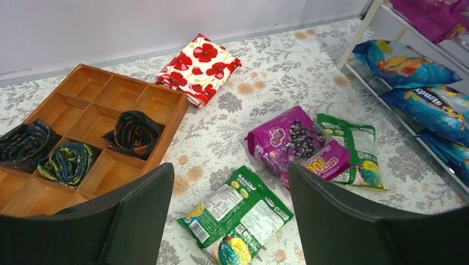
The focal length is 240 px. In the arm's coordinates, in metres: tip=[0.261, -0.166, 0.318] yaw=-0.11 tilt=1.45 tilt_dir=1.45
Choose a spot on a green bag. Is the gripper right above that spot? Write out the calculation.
Green bag: pixel (232, 223)
Where the gripper would land: (218, 240)
Error right in the picture ≈ 0.022 m
Error up in the picture ≈ 0.028 m
Picture right, in the arm's axes = (cos(yaw), sin(yaw)) = (cos(-0.11), sin(-0.11)) = (0.994, -0.110)
Picture up, in the arm's axes = (-sin(yaw), cos(yaw)) = (0.110, 0.994)
Move = error right · picture right + error up · picture up = 0.022 · (0.994, -0.110) + 0.028 · (0.110, 0.994) = (0.025, 0.025) m
New position = tip + move = (0.261, -0.166) + (0.025, 0.025) = (0.286, -0.141) m
Length of the move = √(0.025² + 0.025²) = 0.035 m
Lined up (within 0.02 m)? 0.035 ≥ 0.02, so no
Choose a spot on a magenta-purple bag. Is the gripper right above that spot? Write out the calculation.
Magenta-purple bag: pixel (287, 141)
Where the gripper would land: (218, 240)
Error right in the picture ≈ 0.124 m
Error up in the picture ≈ 0.175 m
Picture right, in the arm's axes = (cos(yaw), sin(yaw)) = (cos(-0.11), sin(-0.11)) = (0.994, -0.110)
Picture up, in the arm's axes = (-sin(yaw), cos(yaw)) = (0.110, 0.994)
Move = error right · picture right + error up · picture up = 0.124 · (0.994, -0.110) + 0.175 · (0.110, 0.994) = (0.143, 0.160) m
New position = tip + move = (0.261, -0.166) + (0.143, 0.160) = (0.404, -0.006) m
Length of the move = √(0.143² + 0.160²) = 0.215 m
Lined up (within 0.02 m)? 0.215 ≥ 0.02, so no
